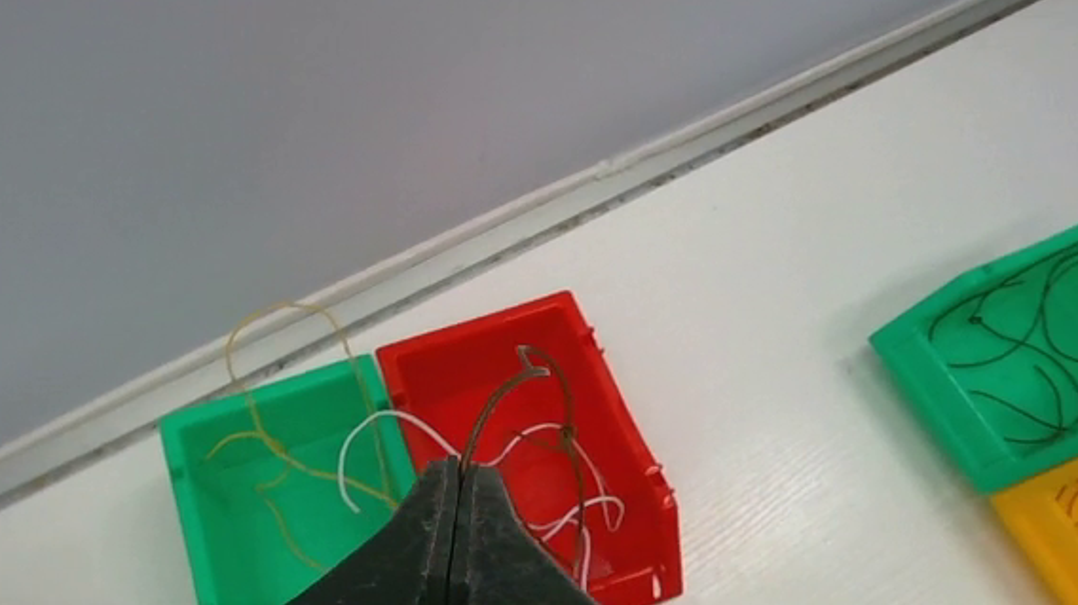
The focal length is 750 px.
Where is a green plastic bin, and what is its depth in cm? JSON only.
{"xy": [991, 357], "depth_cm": 51.0}
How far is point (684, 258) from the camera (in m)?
0.543
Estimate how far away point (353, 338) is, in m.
0.511
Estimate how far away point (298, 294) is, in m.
0.519
